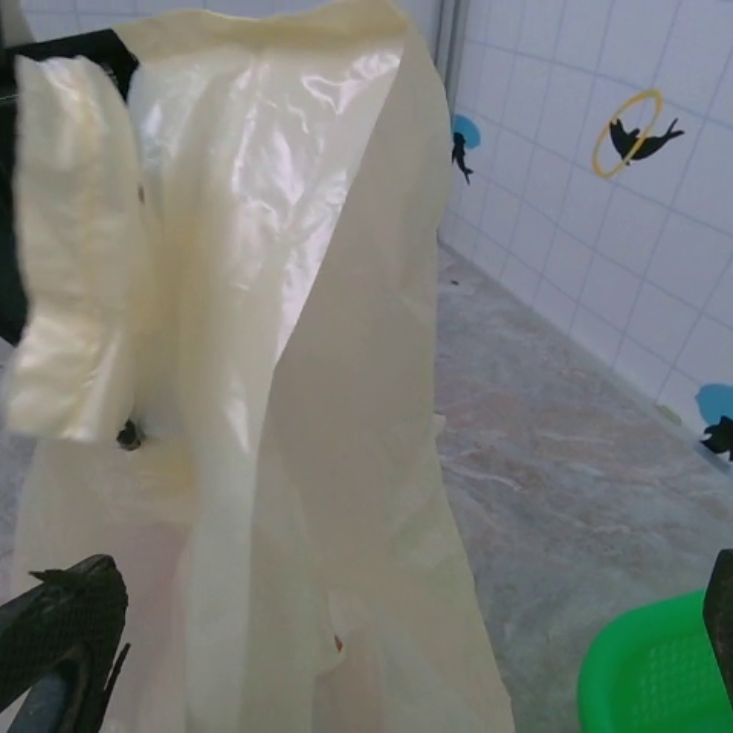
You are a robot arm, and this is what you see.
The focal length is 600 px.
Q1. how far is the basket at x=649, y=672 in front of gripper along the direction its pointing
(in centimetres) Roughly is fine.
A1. approximately 15 centimetres

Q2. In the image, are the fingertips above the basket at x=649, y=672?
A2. yes

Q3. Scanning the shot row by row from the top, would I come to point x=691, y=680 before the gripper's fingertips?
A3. no

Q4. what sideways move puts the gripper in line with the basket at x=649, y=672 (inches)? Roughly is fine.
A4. right by 5 inches

